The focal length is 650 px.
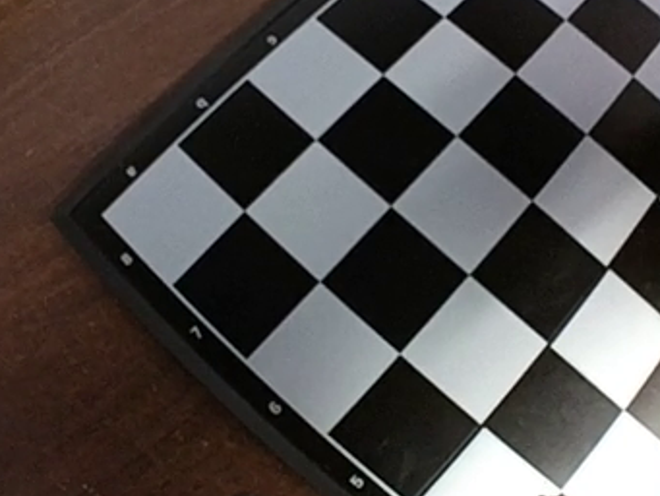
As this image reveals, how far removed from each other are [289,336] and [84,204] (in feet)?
0.256

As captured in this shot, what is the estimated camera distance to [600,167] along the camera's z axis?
0.199 m

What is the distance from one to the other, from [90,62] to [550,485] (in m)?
0.215

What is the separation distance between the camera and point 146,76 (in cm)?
22.7

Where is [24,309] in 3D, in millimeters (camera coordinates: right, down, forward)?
(-105, 22, 209)

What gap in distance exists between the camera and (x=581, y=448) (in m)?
0.181

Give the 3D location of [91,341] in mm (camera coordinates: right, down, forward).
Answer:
(-79, 32, 206)

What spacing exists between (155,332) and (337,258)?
0.059m

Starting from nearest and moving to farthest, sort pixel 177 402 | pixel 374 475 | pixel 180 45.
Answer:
1. pixel 374 475
2. pixel 177 402
3. pixel 180 45

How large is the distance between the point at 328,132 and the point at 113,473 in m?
0.130

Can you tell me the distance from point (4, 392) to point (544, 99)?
208 mm

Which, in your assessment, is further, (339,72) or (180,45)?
(180,45)

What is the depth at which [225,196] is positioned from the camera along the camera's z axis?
0.654ft

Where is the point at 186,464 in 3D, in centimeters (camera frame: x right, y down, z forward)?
(-4.6, 6.9, 19.8)

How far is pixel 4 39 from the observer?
0.760 ft

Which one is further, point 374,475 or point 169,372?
point 169,372

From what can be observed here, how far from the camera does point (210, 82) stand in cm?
20.8

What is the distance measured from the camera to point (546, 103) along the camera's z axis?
0.205m

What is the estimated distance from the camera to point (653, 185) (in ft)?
0.649

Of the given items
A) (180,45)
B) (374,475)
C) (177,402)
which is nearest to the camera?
(374,475)

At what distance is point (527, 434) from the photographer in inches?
7.17

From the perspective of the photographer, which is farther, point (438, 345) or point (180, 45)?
point (180, 45)

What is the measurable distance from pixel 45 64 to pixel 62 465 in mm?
145
